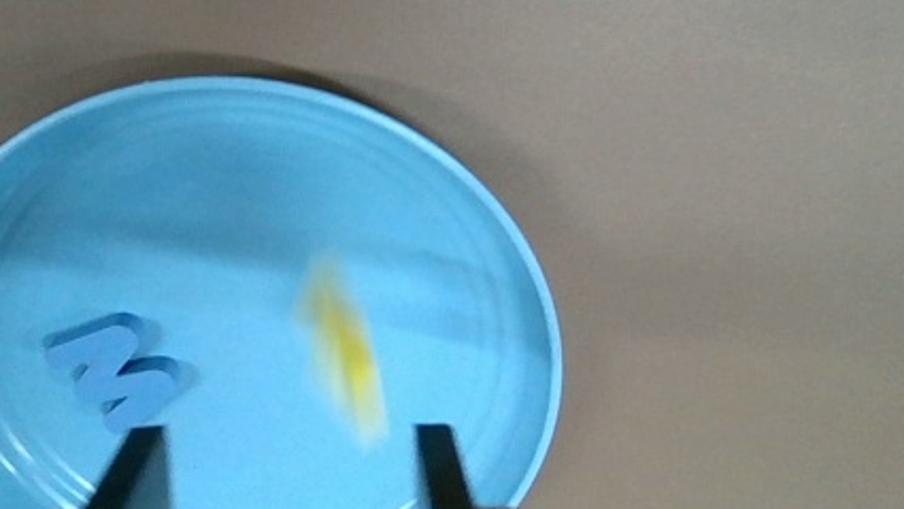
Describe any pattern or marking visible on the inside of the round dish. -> Faint concentric rings run around the inside of the dish near its rim.
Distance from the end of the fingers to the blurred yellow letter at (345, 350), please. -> roughly 10.2cm
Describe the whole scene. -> A round light-blue dish sits on a plain brownish surface, partly cut off by the edge of the photo. In it are a blue piece shaped like a numeral 3 or a letter and a motion-blurred yellow object. Two dark gripper fingers reach in from the bottom edge.
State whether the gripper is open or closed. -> Open, with its fingers apart.
